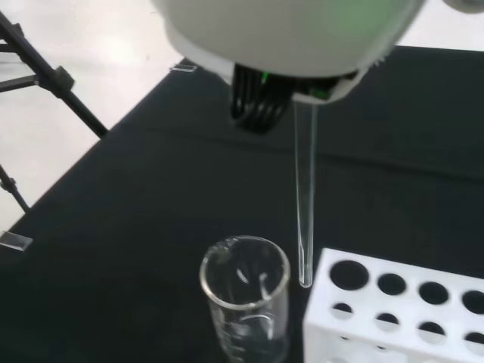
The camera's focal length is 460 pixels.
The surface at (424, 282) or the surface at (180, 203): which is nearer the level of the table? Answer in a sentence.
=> It's the surface at (180, 203).
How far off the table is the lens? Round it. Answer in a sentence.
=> The camera is at 37 centimetres.
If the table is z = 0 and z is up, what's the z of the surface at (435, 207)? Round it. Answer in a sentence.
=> It's 0 centimetres up.
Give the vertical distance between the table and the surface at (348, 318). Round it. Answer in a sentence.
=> Its height is 9 centimetres.
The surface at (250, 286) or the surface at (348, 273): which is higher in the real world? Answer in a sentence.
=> The surface at (348, 273) is higher.
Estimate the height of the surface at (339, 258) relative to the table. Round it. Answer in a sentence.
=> Its height is 9 centimetres.
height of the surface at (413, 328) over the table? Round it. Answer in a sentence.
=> It's 8 centimetres up.
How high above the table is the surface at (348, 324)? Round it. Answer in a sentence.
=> Its height is 9 centimetres.
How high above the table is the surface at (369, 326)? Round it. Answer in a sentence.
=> Its height is 9 centimetres.
